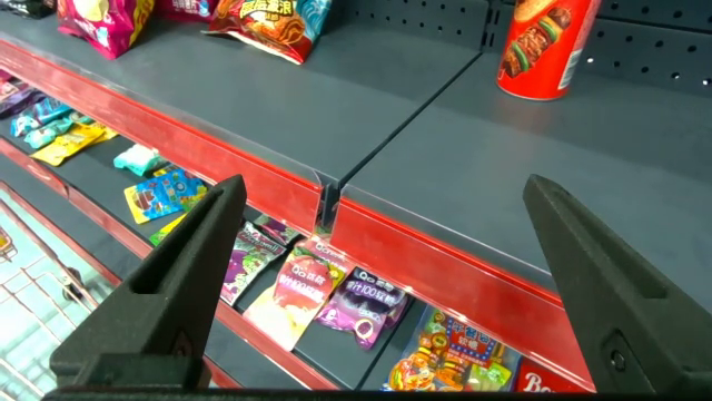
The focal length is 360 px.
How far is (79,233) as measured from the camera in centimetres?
130.1

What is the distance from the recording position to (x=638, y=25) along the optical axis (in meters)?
0.353

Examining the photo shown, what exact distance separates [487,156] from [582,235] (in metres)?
0.196

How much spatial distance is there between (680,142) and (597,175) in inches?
3.75

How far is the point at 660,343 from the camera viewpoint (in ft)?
0.226

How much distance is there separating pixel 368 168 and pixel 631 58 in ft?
1.009

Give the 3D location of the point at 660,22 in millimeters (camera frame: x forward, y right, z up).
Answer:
(344, 279, 167)

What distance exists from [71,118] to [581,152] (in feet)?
4.386

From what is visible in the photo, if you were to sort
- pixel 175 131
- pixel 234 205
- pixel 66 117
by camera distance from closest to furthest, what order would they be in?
pixel 234 205, pixel 175 131, pixel 66 117

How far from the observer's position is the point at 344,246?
255mm

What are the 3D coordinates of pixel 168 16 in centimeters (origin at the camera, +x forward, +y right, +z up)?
(53.3, -27.7, 27.2)

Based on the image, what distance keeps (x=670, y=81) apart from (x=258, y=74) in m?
0.413

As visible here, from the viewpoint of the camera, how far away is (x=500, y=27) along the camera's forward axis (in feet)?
1.370

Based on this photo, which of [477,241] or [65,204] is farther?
[65,204]

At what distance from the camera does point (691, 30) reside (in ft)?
1.103

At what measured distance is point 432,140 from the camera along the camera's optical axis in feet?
0.975

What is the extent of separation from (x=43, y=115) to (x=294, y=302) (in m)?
1.054

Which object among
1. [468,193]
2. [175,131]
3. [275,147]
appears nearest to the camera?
[468,193]

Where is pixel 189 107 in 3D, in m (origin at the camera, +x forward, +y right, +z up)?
(0.338, -0.156, 0.088)

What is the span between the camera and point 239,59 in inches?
16.74

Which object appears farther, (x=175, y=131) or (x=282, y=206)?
(x=175, y=131)

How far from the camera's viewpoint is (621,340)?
0.079 metres

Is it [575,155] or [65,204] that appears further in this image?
[65,204]
